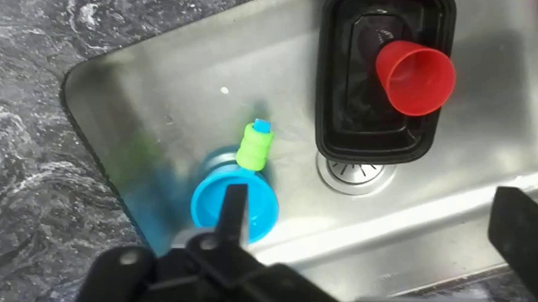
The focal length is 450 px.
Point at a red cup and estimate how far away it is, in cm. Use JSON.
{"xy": [419, 81], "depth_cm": 53.5}
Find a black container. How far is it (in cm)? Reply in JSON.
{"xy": [382, 145], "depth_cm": 59.1}
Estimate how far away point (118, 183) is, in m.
0.50
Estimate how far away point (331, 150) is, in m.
0.58
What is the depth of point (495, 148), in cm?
63.3
